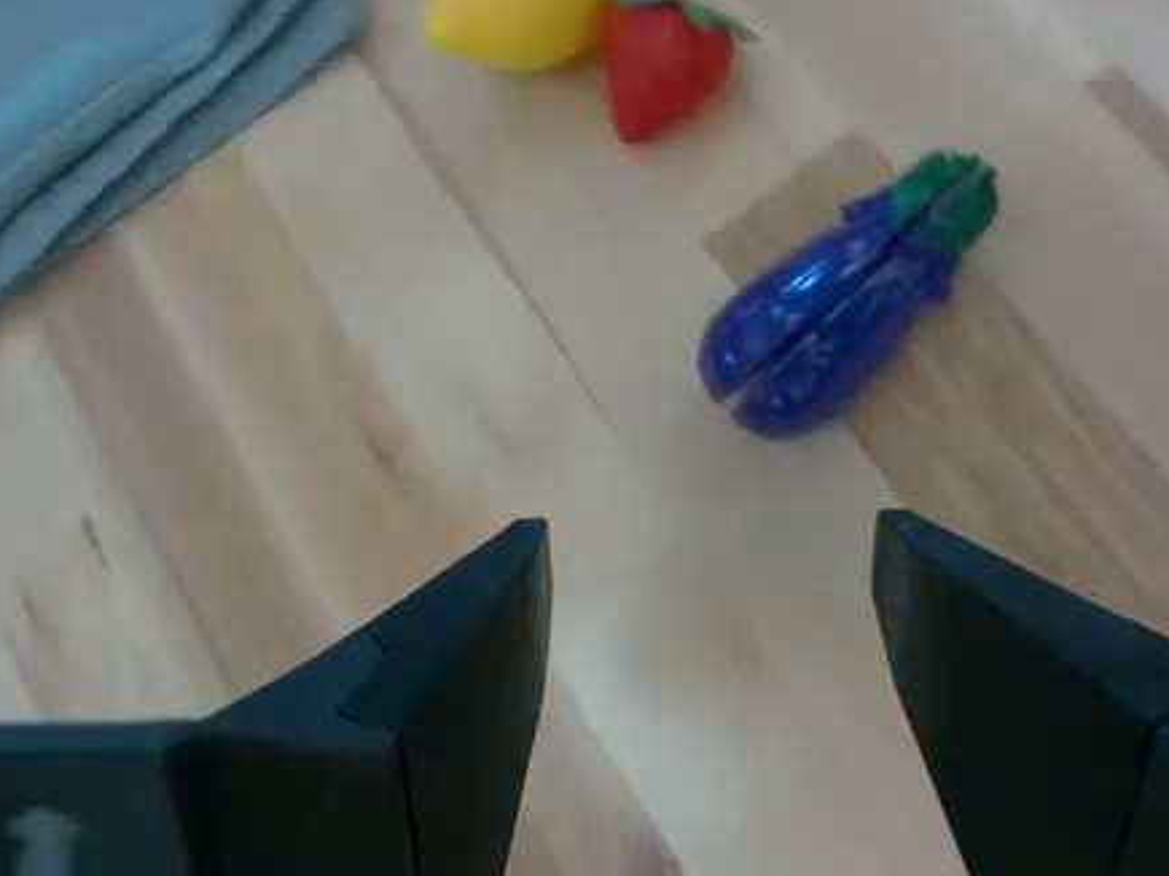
To grasp the toy eggplant seen at column 807, row 334, what opening width is needed?
a) 5.1cm
b) 2.7cm
b
How far from the camera would you say the toy eggplant seen at column 807, row 334 is?
a) 9.4cm
b) 17.5cm
b
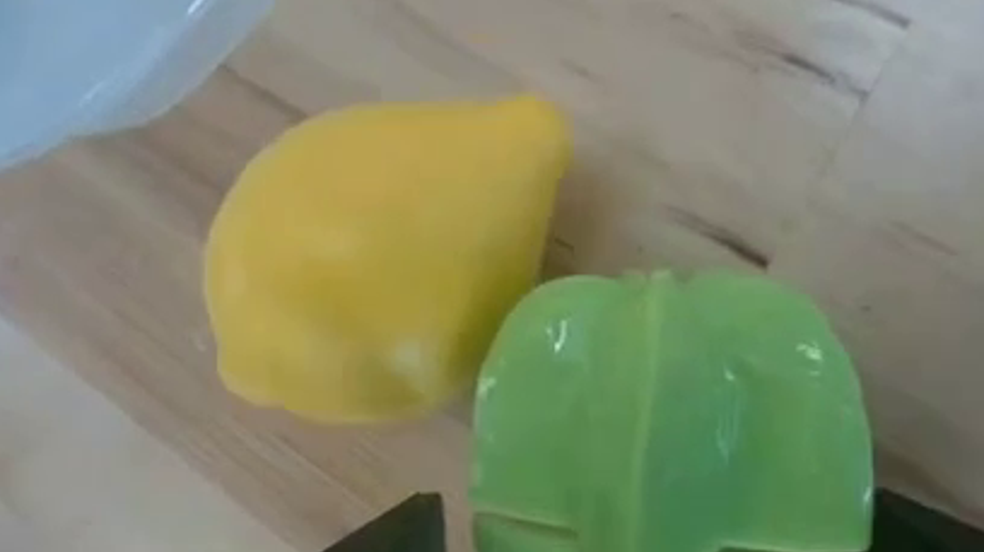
To grasp the small yellow lemon-shaped toy, what opening width is needed?
a) 4.6cm
b) 8.6cm
a
How far from the camera would you say the green toy vegetable is?
a) 8.5cm
b) 18.2cm
c) 3.9cm
a
